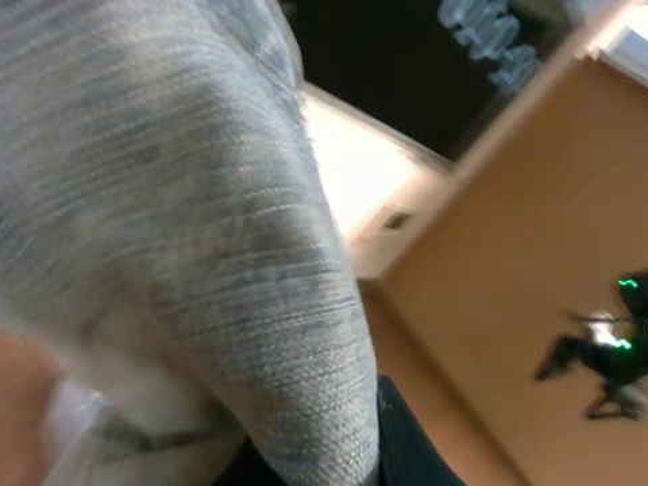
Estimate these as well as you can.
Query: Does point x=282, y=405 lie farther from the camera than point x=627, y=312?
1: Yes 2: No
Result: 2
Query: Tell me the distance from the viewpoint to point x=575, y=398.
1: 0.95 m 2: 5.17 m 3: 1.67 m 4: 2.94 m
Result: 1
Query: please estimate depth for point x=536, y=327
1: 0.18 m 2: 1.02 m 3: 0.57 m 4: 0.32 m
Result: 2
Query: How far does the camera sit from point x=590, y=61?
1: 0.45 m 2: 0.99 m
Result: 2
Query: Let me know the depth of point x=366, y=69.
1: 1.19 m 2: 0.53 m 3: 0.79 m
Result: 3
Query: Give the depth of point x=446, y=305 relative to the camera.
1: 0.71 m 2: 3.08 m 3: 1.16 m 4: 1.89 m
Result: 3
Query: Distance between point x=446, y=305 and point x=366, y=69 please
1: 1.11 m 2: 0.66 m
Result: 2
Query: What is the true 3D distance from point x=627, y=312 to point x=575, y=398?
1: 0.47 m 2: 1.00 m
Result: 1
